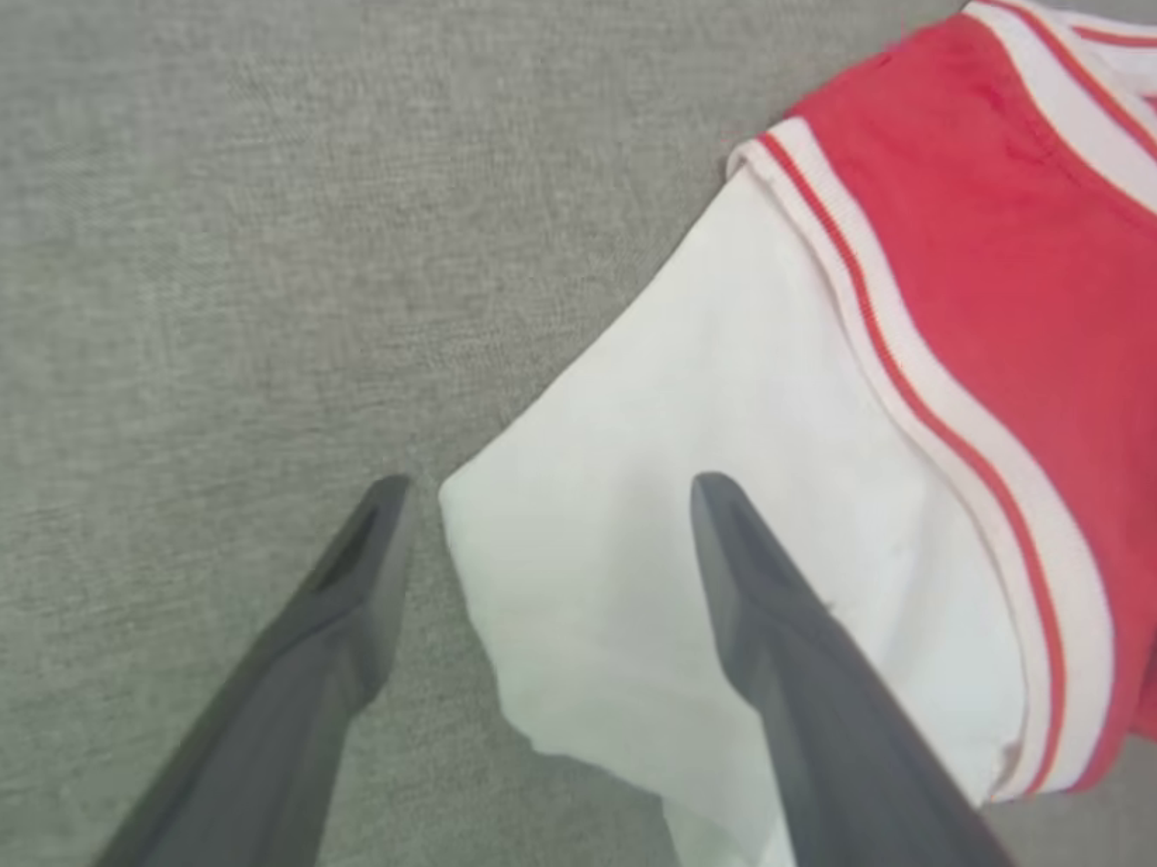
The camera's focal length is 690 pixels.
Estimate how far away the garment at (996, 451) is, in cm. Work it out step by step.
Real size: about 17.7 cm
Edges: (920, 31), (1057, 789)
Size in the image = sqrt((1057 - 920)^2 + (789 - 31)^2) = 770 px
Depth = focal length * real size / size in the image = 690 * 17.7 / 770 = 15.9 cm
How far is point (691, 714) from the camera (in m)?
0.13
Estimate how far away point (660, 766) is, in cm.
12.8
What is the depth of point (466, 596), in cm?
12.6
